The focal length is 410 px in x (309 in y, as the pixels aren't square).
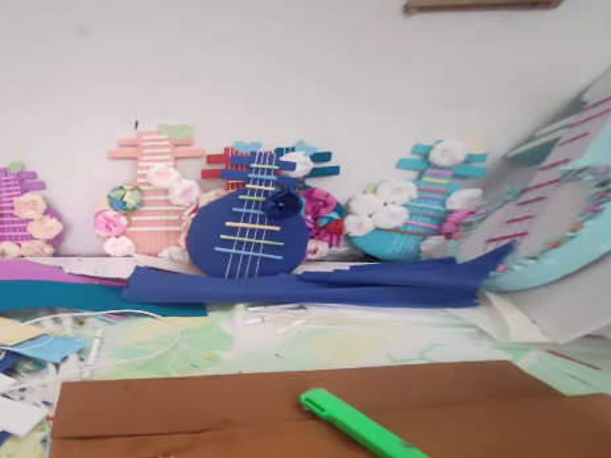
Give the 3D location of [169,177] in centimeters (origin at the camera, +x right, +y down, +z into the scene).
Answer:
(-25.4, -13.8, 80.5)

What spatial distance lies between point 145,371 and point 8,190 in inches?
26.19

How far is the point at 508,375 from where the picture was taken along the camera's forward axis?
541 mm

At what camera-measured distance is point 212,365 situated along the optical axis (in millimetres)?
463

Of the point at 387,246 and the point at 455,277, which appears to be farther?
the point at 387,246

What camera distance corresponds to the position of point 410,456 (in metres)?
0.34

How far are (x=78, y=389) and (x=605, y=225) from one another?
2.170 ft

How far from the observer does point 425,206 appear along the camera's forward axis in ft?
3.17

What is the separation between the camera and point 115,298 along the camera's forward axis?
0.59 metres

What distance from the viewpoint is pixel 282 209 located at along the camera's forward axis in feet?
2.52

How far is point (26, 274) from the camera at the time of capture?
624 millimetres

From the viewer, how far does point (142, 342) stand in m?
0.49

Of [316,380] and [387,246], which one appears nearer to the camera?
[316,380]

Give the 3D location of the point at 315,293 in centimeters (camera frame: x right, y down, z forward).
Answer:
(1.7, 13.4, 69.4)

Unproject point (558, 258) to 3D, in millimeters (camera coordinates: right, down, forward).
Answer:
(294, 59, 671)

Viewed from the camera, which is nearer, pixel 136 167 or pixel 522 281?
pixel 522 281

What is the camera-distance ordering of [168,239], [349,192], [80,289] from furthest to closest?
1. [349,192]
2. [168,239]
3. [80,289]

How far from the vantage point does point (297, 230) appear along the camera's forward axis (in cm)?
79.2

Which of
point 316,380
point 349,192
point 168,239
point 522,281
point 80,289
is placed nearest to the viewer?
point 316,380

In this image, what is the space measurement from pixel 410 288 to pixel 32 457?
1.988 ft

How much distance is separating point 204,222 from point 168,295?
0.19m

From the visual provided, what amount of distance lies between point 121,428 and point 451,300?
533mm

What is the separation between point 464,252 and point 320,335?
0.36m
